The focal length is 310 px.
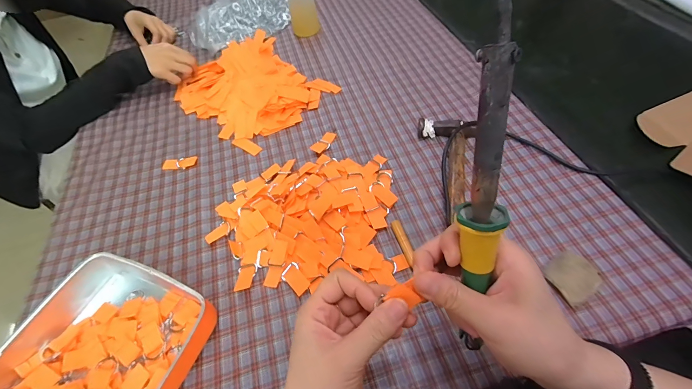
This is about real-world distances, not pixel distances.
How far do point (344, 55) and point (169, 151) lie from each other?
16.01 inches

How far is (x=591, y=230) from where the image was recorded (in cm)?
40.0

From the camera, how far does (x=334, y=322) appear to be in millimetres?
243

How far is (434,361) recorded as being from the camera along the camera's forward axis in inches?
12.95

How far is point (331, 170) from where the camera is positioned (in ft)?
1.550

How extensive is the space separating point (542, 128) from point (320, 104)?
0.388 meters

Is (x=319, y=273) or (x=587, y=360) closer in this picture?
(x=587, y=360)

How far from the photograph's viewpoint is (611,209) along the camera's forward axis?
411 millimetres

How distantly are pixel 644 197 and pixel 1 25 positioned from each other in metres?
1.250

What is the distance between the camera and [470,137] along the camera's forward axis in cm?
49.9

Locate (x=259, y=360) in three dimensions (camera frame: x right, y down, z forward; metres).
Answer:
(-0.096, 0.185, 0.343)

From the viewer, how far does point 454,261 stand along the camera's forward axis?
0.705 ft

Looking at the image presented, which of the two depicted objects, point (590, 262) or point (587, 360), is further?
point (590, 262)

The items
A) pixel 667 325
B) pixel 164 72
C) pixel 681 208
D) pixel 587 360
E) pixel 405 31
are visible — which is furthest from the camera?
pixel 405 31

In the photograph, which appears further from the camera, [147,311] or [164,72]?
[164,72]

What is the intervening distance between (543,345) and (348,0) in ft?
2.942

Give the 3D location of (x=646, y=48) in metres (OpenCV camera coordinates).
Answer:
(0.758, -0.367, 0.778)

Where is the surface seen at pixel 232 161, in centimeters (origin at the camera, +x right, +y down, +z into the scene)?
(-19.2, -5.6, 52.4)

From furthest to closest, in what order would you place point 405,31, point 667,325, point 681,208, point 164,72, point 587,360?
point 405,31, point 164,72, point 681,208, point 667,325, point 587,360

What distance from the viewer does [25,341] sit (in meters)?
0.341

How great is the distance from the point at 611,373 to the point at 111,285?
1.720 feet

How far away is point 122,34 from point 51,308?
0.731 metres

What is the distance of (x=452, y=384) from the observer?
0.315 metres
